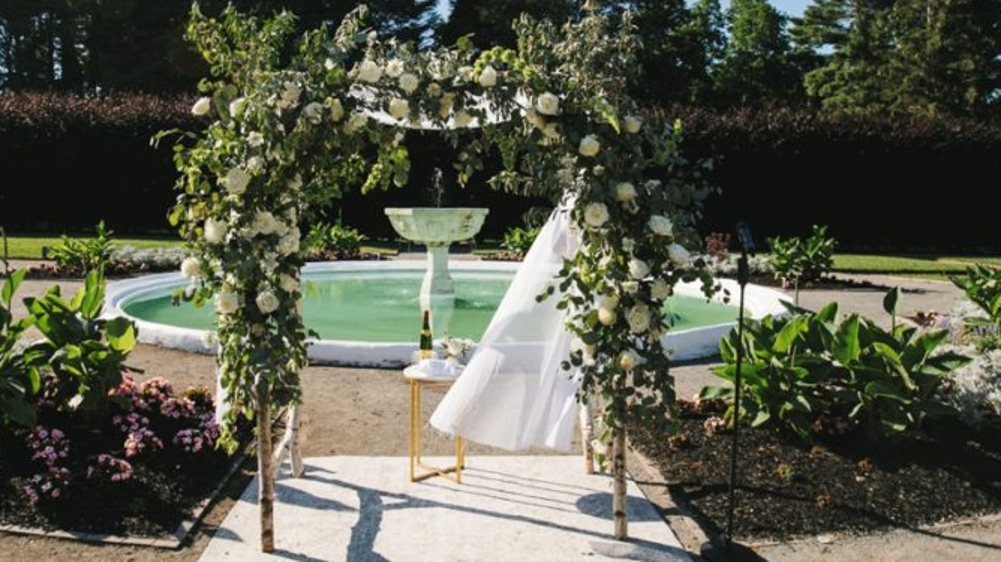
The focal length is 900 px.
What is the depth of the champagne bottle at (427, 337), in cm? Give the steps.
Opposite edges: (426, 310), (426, 359)
Real span: about 36.1 cm
Apparent span = 359 - 310 = 49 px
Depth = focal length * real span / apparent span = 900 * 36.1 / 49 = 663.1 cm
